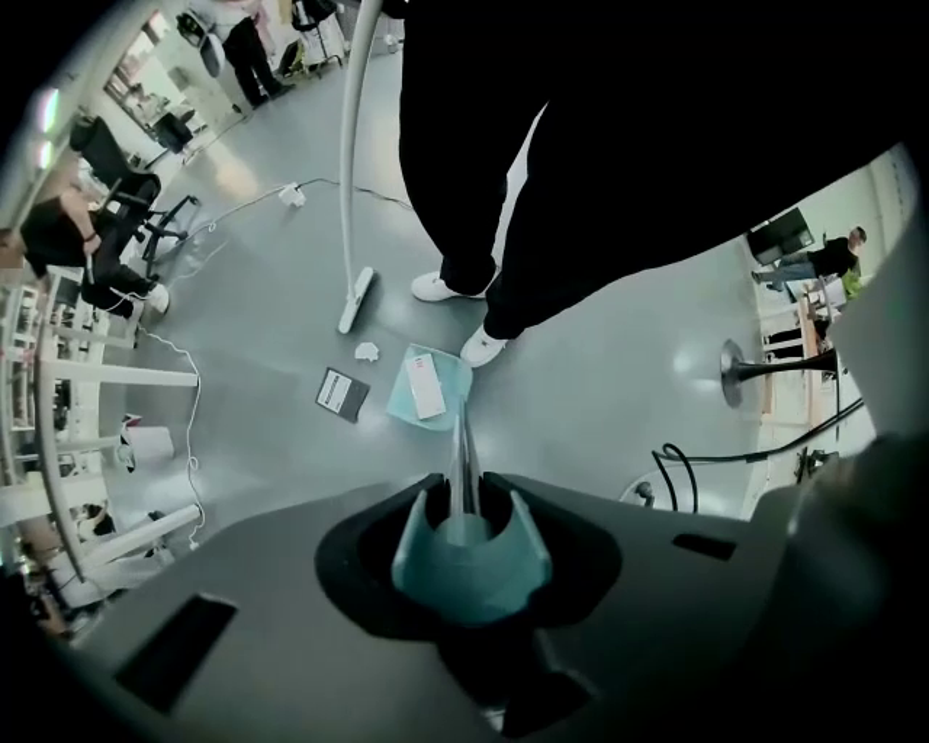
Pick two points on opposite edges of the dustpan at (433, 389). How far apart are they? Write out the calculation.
Physical size ≈ 23.9 cm
Edge pixels: (397, 376), (464, 401)
Size in the image = sqrt((464 - 397)^2 + (401 - 376)^2) = 72 px
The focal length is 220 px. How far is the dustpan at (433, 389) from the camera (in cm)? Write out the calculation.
Depth = focal length * physical size / size in the image = 220 * 23.9 / 72 = 73.0 cm
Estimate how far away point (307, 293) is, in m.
0.731
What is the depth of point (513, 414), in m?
0.739
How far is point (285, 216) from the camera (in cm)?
75.3
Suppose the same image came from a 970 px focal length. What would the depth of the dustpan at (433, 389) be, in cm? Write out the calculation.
Depth = focal length * physical size / size in the image = 970 * 23.9 / 72 = 322.0 cm
